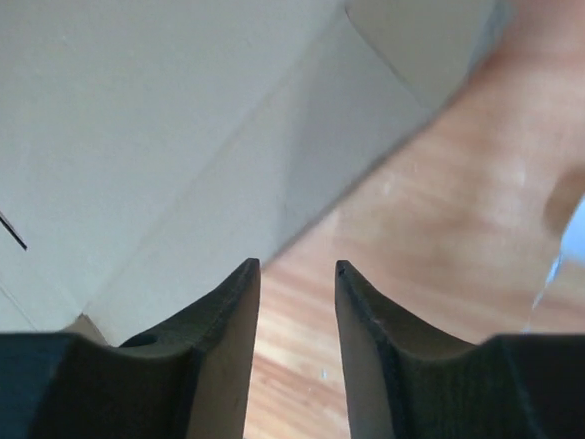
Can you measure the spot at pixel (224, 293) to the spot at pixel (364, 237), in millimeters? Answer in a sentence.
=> The real-world distance between the spot at pixel (224, 293) and the spot at pixel (364, 237) is approximately 94 mm.
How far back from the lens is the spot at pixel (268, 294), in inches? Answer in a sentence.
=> The spot at pixel (268, 294) appears at a camera distance of 8.4 in.
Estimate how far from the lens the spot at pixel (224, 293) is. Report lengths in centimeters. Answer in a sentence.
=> The camera sees the spot at pixel (224, 293) at a depth of 10.7 cm.
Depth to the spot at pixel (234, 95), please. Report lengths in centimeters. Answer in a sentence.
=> The spot at pixel (234, 95) appears at a camera distance of 19.0 cm.
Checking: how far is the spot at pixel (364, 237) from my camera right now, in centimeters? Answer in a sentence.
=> From the viewpoint of this photo, the spot at pixel (364, 237) is 18.4 cm away.
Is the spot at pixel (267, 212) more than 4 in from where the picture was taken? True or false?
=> true
